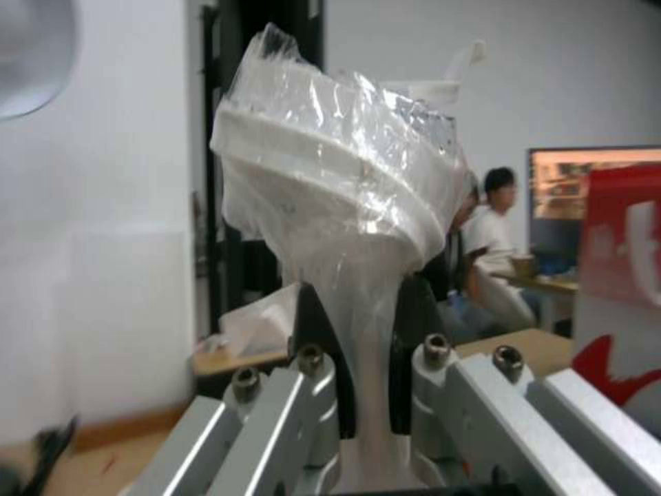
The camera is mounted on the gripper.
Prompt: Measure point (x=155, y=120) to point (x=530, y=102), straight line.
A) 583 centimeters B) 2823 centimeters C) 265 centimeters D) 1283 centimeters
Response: C)

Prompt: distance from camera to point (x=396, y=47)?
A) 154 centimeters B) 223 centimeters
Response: B)

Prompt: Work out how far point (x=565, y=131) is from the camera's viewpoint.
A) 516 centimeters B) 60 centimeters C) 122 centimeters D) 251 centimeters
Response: D)

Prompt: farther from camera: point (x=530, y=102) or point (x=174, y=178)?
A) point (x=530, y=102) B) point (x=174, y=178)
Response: A)

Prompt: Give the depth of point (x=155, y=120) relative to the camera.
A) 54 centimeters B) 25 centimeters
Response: A)

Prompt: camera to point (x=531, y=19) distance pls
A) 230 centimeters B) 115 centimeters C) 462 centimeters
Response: A)

